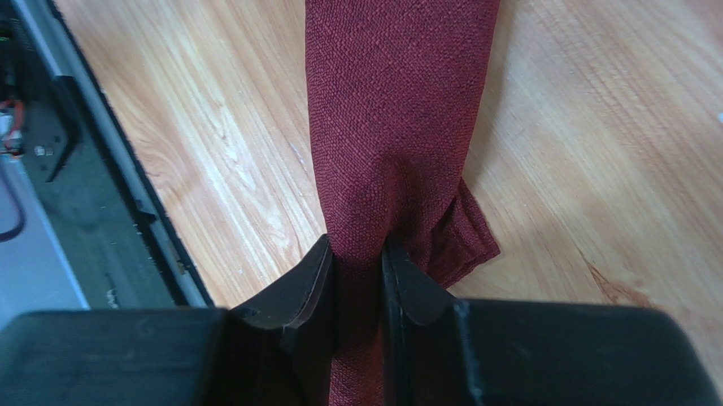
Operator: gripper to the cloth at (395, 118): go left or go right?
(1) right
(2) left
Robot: 1
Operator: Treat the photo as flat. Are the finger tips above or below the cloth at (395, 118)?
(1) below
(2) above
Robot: 1
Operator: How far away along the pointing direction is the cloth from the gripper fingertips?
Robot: 1.1 centimetres
